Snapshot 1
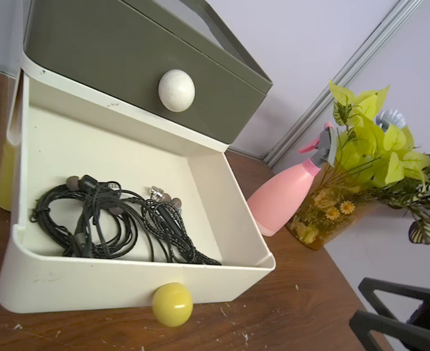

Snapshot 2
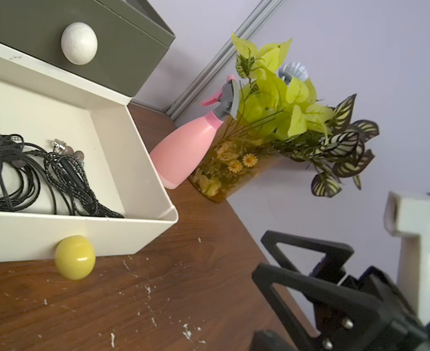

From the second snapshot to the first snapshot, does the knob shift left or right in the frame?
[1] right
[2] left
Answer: 1
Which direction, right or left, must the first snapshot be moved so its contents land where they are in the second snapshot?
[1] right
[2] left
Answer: 2
